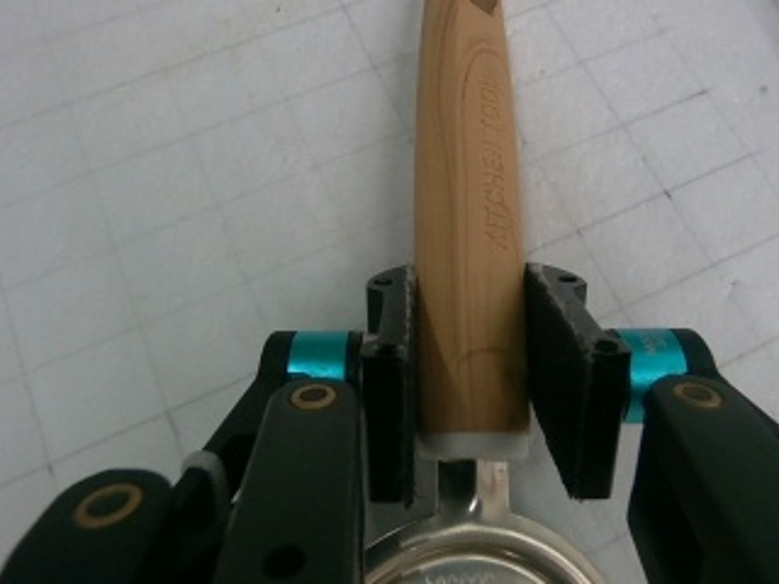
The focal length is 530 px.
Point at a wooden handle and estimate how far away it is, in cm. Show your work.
Pixel: (468, 181)
Edge pixels: (417, 231), (519, 228)
Apparent span = sqrt((519 - 417)**2 + (231 - 228)**2) = 102 px
Real span ~ 1.8 cm
Depth = focal length * real span / apparent span = 530 * 1.8 / 102 = 9.4 cm
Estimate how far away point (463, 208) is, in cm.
9.0
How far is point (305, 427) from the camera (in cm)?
6.1
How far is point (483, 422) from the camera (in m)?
0.080
